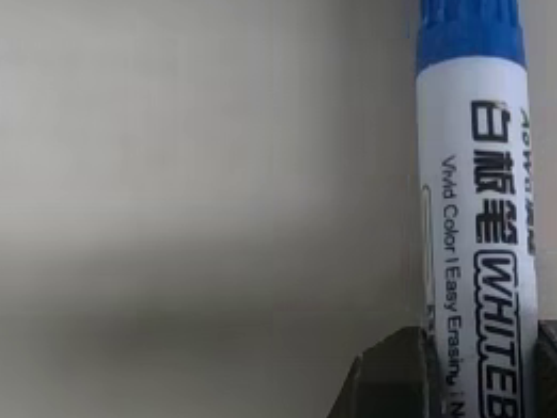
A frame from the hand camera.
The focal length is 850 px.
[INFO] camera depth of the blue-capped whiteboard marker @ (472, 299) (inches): 3.5
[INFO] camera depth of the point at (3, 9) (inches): 4.6
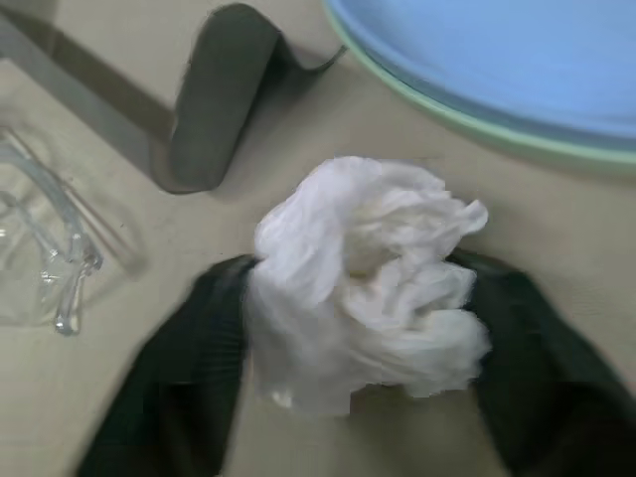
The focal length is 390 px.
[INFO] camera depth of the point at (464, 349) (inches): 2.9
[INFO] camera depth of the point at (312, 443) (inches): 3.7
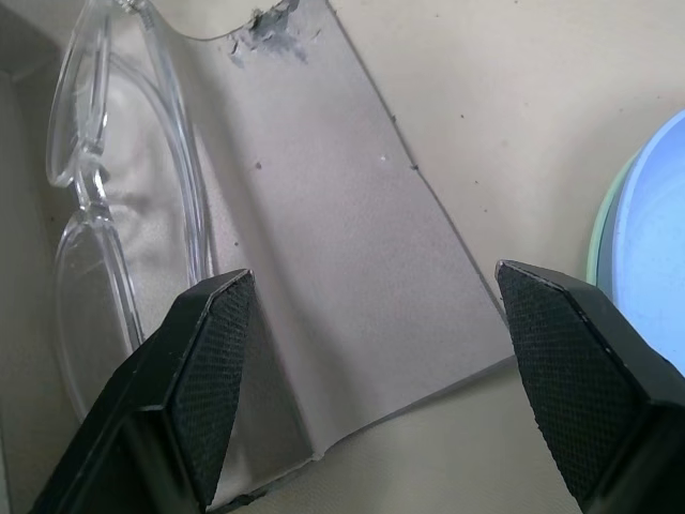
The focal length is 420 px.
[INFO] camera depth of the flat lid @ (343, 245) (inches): 5.3
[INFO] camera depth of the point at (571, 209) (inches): 6.1
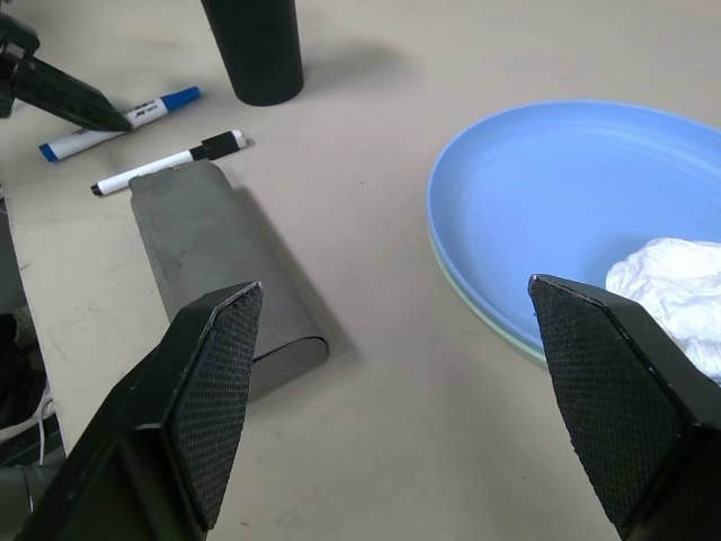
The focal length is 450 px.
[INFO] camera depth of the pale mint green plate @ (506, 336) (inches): 8.1
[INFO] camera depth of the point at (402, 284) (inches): 9.6
